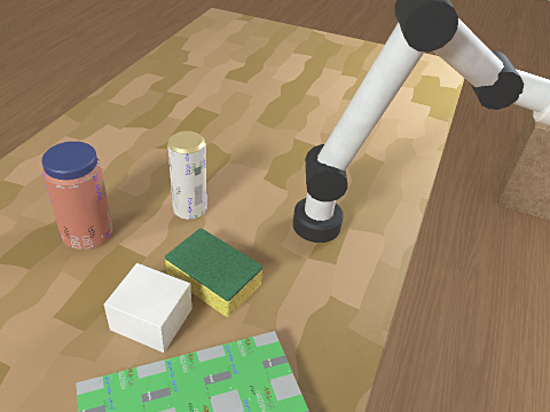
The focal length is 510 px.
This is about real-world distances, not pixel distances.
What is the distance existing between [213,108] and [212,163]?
0.599 feet

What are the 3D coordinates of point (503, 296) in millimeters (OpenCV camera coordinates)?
(837, 334, 1947)

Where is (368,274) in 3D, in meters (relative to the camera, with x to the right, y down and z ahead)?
(0.131, 0.096, 0.734)

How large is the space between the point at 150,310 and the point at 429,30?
1.442 feet

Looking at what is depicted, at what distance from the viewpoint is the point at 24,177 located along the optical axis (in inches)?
32.79

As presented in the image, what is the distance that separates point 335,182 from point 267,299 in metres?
0.181

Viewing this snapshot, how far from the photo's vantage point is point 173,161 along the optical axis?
715 millimetres

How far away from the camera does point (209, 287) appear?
64.6cm

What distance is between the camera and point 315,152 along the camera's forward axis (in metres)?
0.720

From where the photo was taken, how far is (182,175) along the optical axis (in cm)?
72.5

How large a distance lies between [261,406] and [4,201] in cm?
52.5

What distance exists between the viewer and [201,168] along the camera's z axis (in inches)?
28.75

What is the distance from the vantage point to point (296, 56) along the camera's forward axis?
4.022 ft

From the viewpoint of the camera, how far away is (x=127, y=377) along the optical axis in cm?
56.3

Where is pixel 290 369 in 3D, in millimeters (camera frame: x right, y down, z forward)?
(17, 185, 587)

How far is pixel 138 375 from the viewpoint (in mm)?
565
